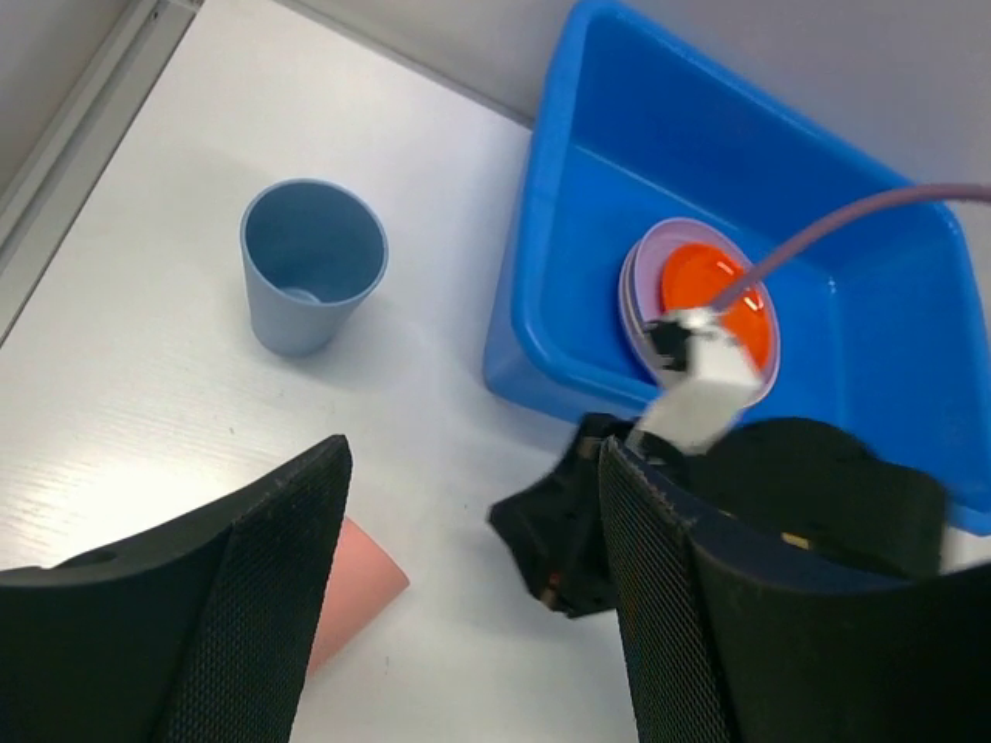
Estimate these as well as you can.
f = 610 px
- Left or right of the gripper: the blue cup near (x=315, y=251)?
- left
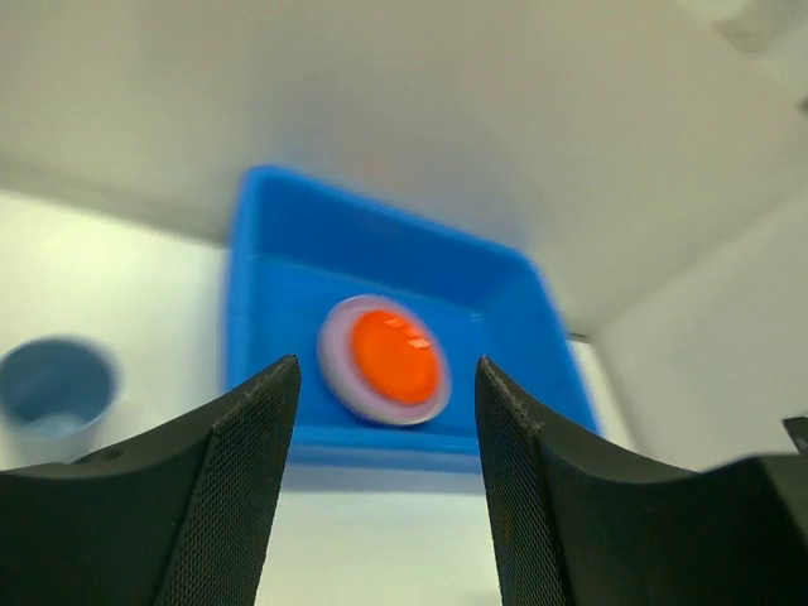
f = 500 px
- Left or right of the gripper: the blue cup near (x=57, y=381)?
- left
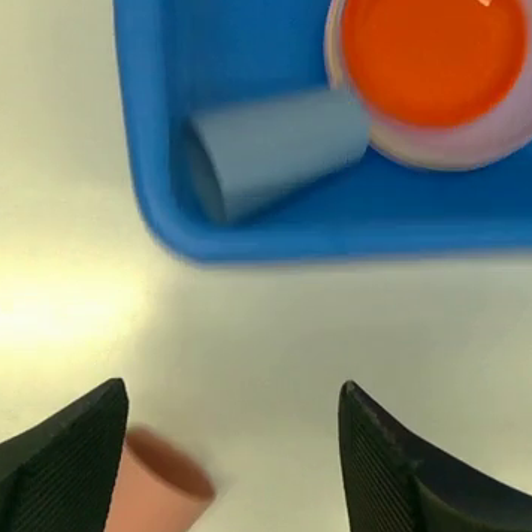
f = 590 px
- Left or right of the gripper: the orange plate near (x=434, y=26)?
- right
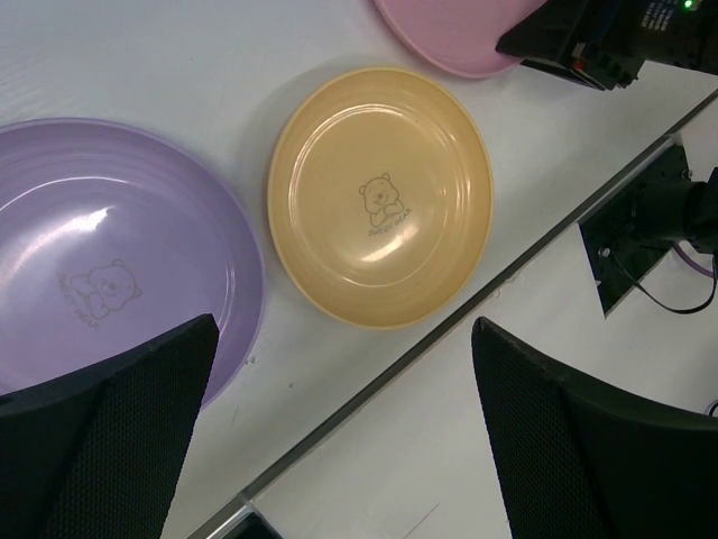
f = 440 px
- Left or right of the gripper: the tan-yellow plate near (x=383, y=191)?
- right
